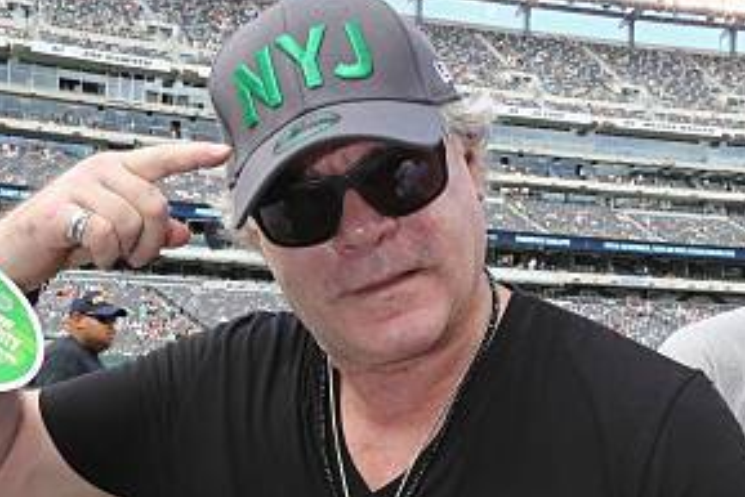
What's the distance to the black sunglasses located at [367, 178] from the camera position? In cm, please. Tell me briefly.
104.4 cm from the camera.
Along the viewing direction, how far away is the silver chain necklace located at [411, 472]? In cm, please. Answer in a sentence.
It's 105.5 cm away.
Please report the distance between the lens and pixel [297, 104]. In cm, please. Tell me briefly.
103.1 cm from the camera.
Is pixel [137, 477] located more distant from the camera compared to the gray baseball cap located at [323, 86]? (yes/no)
Yes.
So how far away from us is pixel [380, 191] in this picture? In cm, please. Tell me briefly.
104.7 cm.
